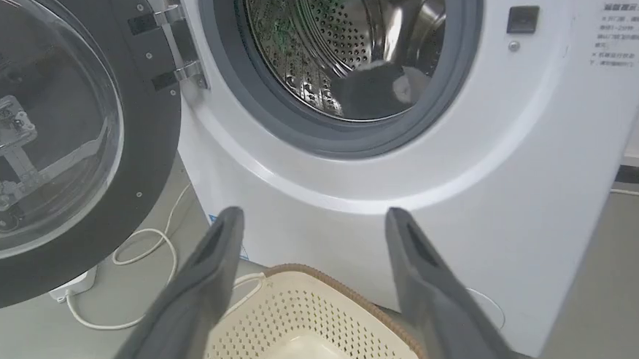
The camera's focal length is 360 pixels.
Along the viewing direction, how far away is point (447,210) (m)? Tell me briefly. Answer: Close to 0.435 m.
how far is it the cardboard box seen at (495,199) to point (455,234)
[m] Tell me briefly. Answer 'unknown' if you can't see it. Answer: unknown
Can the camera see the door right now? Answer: Yes.
